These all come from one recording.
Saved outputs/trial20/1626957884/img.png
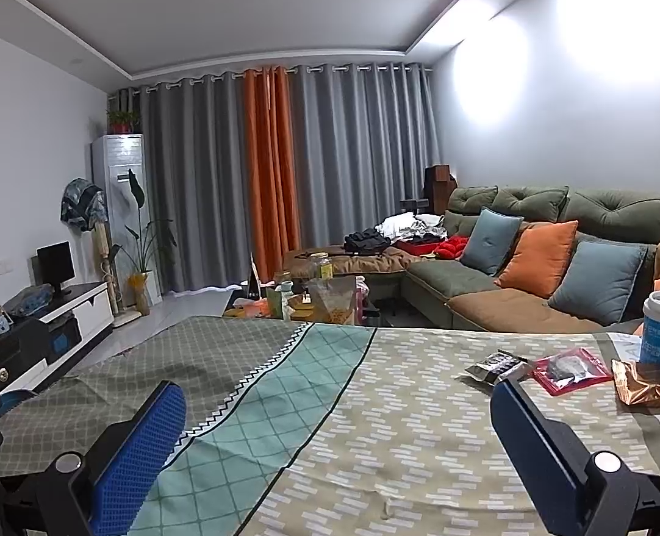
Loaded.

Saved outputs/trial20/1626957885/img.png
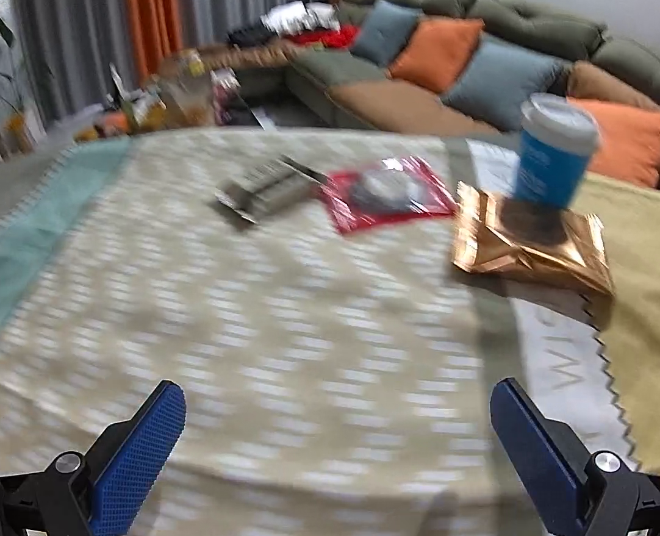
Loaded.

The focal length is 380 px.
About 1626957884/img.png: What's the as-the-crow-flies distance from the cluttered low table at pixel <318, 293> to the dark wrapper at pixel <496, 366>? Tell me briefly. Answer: Straight line: 0.95 metres.
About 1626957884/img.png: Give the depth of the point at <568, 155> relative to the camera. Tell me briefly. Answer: Somewhere near 1.89 metres.
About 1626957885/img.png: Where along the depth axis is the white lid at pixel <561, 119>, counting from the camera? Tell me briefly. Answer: Close to 0.20 metres.
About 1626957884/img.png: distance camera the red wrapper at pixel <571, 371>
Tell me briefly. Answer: Somewhere near 0.31 metres.
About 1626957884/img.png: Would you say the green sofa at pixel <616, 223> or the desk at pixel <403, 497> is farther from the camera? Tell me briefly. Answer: That's the green sofa.
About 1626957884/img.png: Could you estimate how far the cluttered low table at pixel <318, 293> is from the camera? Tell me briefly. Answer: Somewhere near 1.26 metres.
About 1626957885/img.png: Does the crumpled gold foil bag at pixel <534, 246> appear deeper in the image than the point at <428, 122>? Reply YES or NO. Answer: NO
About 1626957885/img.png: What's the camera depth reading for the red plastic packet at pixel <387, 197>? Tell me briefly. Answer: 0.24 metres or so.
